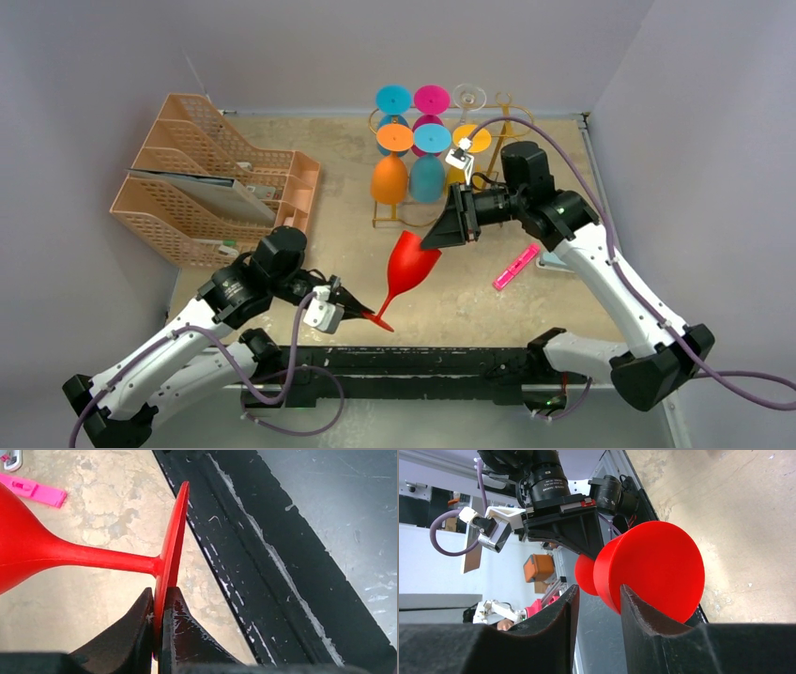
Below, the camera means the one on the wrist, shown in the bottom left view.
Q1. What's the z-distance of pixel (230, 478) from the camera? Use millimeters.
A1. 403 millimeters, roughly.

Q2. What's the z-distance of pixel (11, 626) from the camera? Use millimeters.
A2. 429 millimeters, roughly.

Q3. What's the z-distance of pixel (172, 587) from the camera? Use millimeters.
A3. 139 millimeters, roughly.

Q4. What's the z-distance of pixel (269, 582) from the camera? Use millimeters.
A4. 356 millimeters, roughly.

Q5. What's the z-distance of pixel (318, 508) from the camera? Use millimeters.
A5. 365 millimeters, roughly.

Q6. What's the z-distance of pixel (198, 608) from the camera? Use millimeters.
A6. 373 millimeters, roughly.

